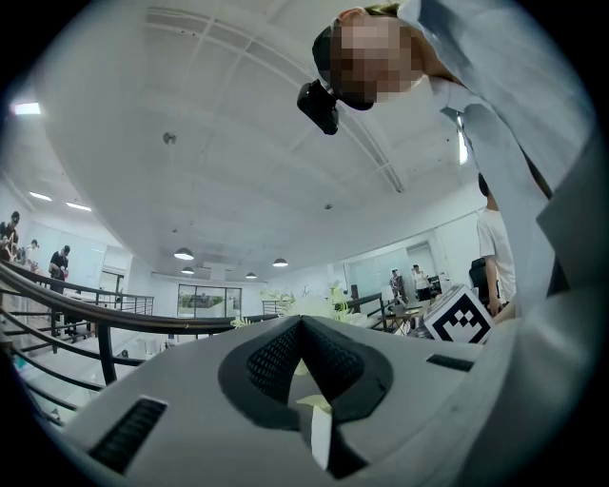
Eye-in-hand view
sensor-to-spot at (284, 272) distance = 19.7 ft
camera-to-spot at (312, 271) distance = 17.5 ft
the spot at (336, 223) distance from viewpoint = 15.2 ft
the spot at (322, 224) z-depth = 16.4 ft
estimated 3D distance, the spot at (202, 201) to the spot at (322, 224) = 12.4 ft
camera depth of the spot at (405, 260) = 14.5 ft
